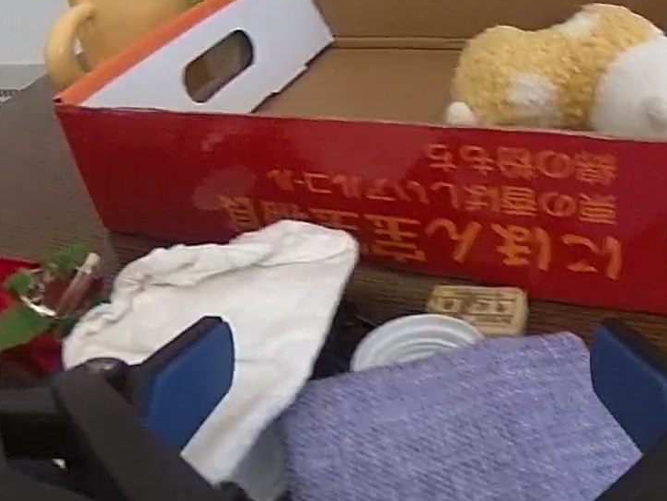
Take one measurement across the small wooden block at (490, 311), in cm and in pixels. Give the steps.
True span ≈ 3.4 cm
Edges: (425, 309), (528, 313)
Apparent span = √((528 − 425)² + (313 − 309)²) = 103 px
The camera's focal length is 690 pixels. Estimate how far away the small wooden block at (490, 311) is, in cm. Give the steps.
Distance from the camera = focal length × true span / apparent span = 690 × 3.4 / 103 = 22.8 cm
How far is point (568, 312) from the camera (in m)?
0.229
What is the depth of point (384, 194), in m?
0.231
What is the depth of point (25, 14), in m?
1.058
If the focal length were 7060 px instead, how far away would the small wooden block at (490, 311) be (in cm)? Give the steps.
Distance from the camera = focal length × true span / apparent span = 7060 × 3.4 / 103 = 233.0 cm
